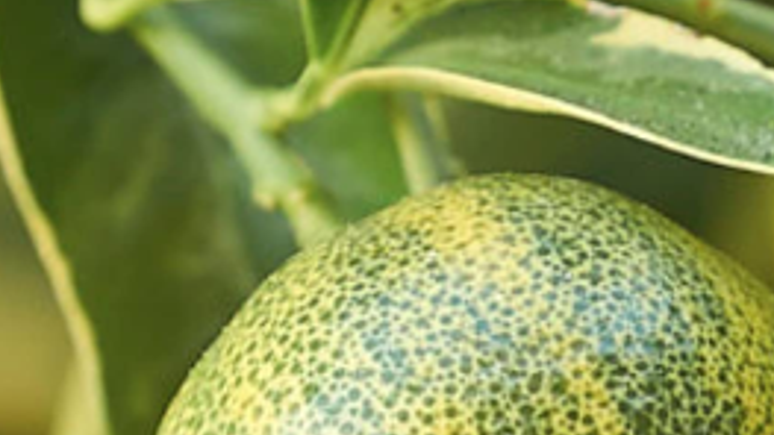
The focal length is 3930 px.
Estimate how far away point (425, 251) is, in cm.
20.0
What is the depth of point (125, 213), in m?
0.235
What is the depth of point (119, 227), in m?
0.235
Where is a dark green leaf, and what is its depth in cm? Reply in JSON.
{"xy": [616, 77], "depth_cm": 20.6}
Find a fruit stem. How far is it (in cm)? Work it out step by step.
Position in the image: (239, 127)
Endpoints: (148, 16), (328, 233)
Apparent size = sqrt((328 - 148)^2 + (233 - 16)^2) = 282 px
Real size ≈ 1.6 cm
Depth = focal length * real size / apparent size = 3930 * 1.6 / 282 = 22.3 cm
